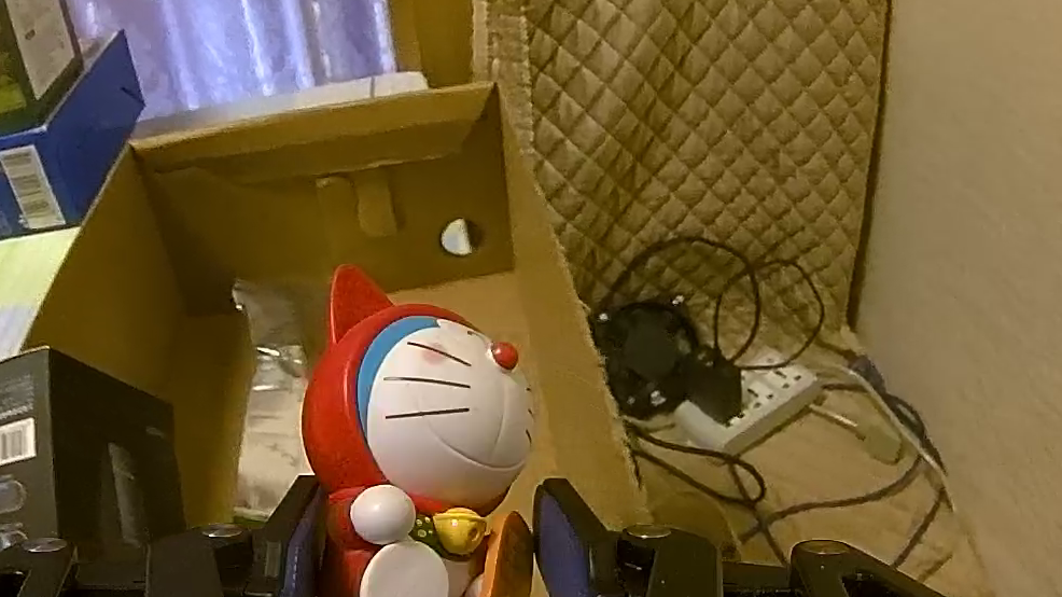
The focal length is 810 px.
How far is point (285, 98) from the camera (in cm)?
76.3
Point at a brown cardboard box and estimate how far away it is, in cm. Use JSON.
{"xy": [292, 196], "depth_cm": 45.2}
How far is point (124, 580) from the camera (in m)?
0.085
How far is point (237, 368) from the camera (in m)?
0.461
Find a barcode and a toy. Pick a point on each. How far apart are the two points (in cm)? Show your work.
Barcode: pixel (23, 167), depth ~ 58.3 cm
Toy: pixel (418, 415), depth ~ 12.6 cm
Gap in the image plane ~ 34.4 cm
Depth gap = 58.3 - 12.6 = 45.7 cm
Distance = sqrt(gap in the image plane**2 + depth gap**2) = sqrt(34.4**2 + 45.7**2) = 57.2 cm
